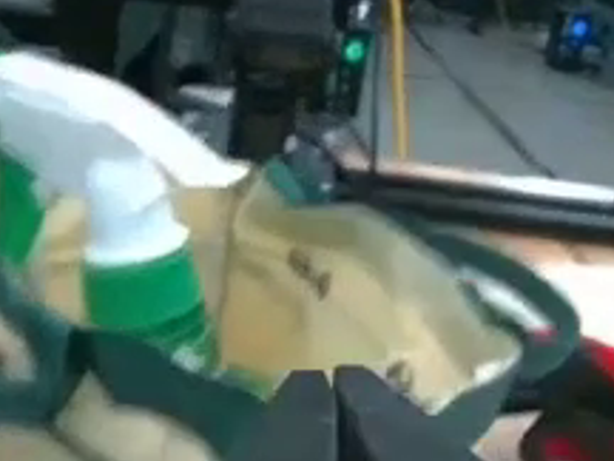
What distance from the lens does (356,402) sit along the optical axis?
93 millimetres

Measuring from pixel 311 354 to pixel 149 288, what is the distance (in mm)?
87

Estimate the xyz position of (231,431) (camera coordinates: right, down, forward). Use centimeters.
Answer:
(-1.6, 4.2, 19.0)

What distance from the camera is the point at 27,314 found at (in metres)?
0.210

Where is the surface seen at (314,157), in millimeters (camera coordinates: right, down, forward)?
(4, -59, 763)

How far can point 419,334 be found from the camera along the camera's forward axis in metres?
0.269

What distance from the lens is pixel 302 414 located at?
0.089 meters

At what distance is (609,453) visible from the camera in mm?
384

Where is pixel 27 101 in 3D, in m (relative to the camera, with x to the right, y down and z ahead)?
(-0.072, -0.033, 0.232)

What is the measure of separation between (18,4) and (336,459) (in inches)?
47.60

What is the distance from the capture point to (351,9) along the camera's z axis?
1.192 m

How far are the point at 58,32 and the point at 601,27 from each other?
5759 mm

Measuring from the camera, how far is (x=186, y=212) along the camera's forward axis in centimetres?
28.1

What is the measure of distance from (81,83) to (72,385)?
0.255 ft

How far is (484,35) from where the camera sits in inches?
255.16

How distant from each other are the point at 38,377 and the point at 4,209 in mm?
56

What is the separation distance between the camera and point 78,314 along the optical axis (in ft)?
0.775
